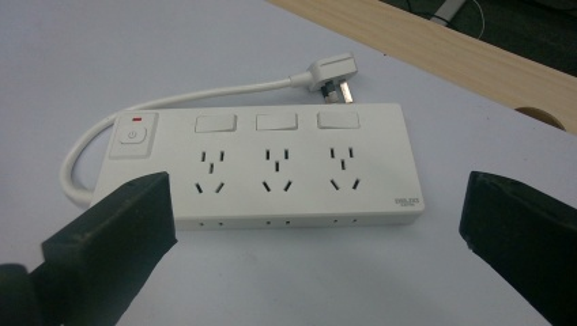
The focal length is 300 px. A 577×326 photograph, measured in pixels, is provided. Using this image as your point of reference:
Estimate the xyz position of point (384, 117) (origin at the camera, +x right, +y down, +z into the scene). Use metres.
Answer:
(0.070, -0.033, 0.214)

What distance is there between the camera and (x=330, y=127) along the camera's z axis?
21.0cm

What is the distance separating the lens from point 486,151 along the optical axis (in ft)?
0.743

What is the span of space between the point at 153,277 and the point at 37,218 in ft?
0.336

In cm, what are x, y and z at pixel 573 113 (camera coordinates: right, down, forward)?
(25.9, -4.5, 26.7)

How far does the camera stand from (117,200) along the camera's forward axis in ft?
0.235

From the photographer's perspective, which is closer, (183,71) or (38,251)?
(38,251)

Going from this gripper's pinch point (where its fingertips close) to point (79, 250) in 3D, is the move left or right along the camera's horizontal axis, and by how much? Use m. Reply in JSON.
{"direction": "left", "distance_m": 0.049}

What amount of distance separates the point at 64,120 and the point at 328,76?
0.744 ft

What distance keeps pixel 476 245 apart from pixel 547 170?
193 millimetres

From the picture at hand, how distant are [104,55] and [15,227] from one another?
172 millimetres

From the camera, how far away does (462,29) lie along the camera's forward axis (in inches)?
47.41

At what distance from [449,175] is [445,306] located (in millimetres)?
91

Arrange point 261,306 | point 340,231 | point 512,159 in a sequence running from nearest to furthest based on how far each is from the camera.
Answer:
point 261,306
point 340,231
point 512,159

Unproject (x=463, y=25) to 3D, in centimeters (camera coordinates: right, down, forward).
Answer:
(72.8, -57.2, 121.8)

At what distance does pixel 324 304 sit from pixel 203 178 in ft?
0.362

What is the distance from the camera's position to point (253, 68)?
0.895 feet

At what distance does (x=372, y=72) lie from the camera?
0.267m

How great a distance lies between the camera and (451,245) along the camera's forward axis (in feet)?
0.639

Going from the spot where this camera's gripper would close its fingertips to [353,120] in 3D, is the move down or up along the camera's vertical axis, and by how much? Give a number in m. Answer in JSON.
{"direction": "up", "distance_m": 0.037}

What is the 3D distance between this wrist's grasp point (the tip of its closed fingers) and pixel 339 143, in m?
0.098

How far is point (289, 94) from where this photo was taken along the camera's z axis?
0.257 m

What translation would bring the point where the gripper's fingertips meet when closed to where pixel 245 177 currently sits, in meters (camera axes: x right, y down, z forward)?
(-0.037, 0.003, 0.083)

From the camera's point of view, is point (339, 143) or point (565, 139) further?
point (565, 139)

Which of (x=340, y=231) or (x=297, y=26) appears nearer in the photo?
(x=340, y=231)

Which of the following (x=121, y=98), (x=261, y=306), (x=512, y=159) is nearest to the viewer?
(x=261, y=306)

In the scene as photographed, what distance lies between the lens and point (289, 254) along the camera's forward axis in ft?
0.638
